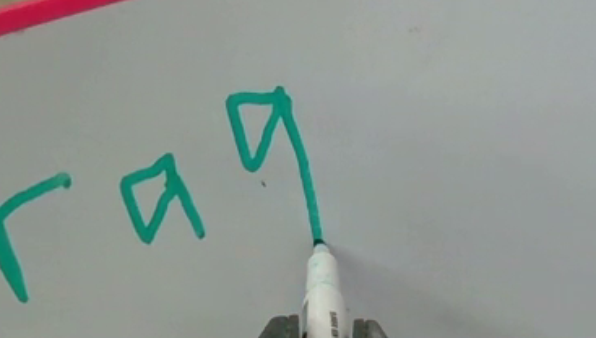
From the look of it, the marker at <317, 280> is 0.166 metres from the camera.
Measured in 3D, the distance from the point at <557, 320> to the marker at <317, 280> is 0.073 metres.
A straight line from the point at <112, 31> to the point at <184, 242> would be 0.056 metres long.
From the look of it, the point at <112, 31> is 0.171 metres from the camera.
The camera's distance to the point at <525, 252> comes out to 0.185 metres.
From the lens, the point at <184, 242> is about 0.188 metres away.
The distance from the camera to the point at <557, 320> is 0.190 metres.
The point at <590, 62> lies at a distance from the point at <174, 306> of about 0.126 metres.
